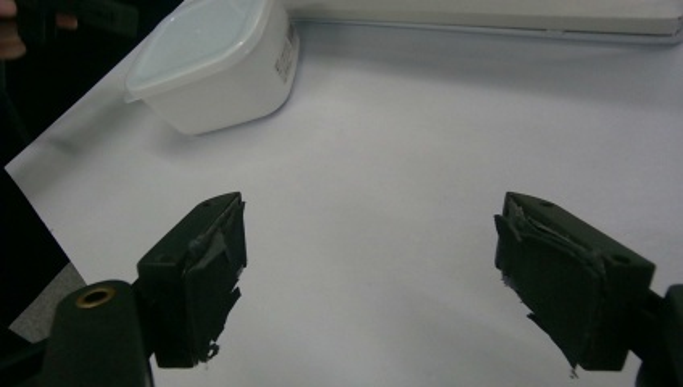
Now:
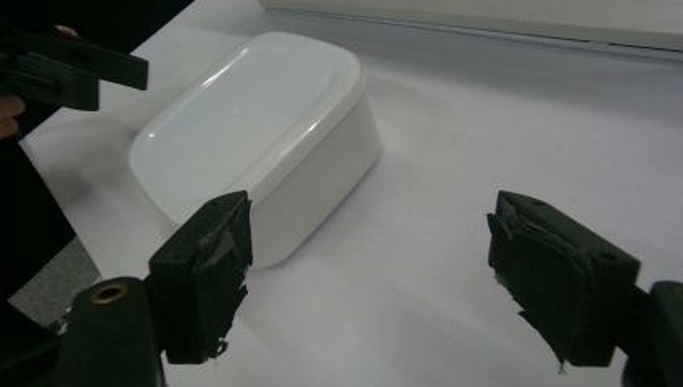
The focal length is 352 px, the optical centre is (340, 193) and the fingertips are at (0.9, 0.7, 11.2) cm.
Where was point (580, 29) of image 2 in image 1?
[537, 19]
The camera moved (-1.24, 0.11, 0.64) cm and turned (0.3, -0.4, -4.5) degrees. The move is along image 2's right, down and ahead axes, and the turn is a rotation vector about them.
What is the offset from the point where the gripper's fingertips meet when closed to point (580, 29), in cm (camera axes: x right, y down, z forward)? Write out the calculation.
Same point in image 1: (537, 19)
Lens distortion: small
Without the rotation = (537, 19) rotated by (-0.3, 0.4, 4.5) degrees = (553, 37)
Parallax in x = 553 - 580 = -27 px
Pixels from centre = 553 - 340 = 213 px
Depth = (focal length * move right - pixels from centre * move ahead) / parallax = (352 * (-1.24) - 213 * 0.64) / (-27) = (-436.48 - 136.32) / (-27) = -572.8 / (-27) = 21.2 cm
Right of the camera ≈ 14.6 cm
Down from the camera ≈ -10.0 cm
From the fingertips = (right, down, depth) - fingertips = (14.6, -10.0, 21.2) - (0.9, 0.7, 11.2) = (13.7, -10.7, 10.0) cm
Between the fingers? no
